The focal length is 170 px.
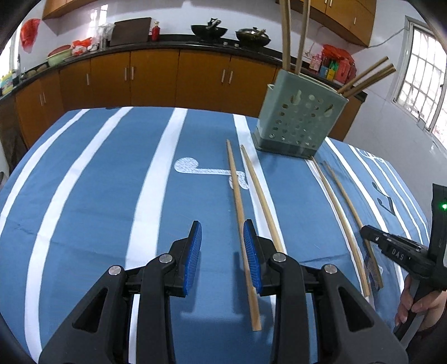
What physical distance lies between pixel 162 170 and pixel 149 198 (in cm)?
4.8

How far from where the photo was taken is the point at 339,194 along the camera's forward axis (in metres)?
0.255

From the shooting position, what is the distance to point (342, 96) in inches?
8.17

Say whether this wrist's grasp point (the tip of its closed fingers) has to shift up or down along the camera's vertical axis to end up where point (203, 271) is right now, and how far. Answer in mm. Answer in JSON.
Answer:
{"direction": "down", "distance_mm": 45}

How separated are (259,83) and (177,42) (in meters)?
0.790

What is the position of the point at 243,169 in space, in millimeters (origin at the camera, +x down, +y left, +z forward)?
(-17, -30, 247)

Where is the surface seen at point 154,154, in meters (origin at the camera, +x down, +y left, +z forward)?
(-0.041, 0.100, 0.236)

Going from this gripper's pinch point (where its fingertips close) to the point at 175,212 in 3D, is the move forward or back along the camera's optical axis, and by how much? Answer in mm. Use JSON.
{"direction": "forward", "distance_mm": 46}

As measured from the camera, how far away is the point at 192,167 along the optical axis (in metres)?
0.230

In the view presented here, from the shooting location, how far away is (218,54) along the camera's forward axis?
100.9cm

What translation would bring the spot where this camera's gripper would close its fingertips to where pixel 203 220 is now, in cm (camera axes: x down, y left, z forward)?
(0.5, 2.1, 4.6)

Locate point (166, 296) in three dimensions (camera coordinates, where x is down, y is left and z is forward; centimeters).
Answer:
(4.7, 2.3, 5.7)

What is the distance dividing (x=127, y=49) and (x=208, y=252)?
1.420m

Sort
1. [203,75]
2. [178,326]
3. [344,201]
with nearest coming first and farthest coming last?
1. [178,326]
2. [344,201]
3. [203,75]

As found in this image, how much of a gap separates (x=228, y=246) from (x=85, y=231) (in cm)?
15.2

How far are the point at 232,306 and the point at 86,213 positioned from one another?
179mm

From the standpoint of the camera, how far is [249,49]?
1.192 m

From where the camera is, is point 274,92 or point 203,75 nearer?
point 274,92

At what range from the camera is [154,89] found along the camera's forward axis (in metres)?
1.133

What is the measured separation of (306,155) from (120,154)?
32.4 cm

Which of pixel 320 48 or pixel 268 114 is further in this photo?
pixel 320 48

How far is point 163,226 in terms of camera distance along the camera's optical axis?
162 millimetres

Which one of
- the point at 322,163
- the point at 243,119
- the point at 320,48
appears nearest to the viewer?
the point at 322,163

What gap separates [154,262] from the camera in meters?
0.073

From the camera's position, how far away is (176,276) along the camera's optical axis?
2.69 inches

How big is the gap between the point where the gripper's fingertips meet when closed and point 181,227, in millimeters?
55

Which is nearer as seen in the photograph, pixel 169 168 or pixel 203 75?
pixel 169 168
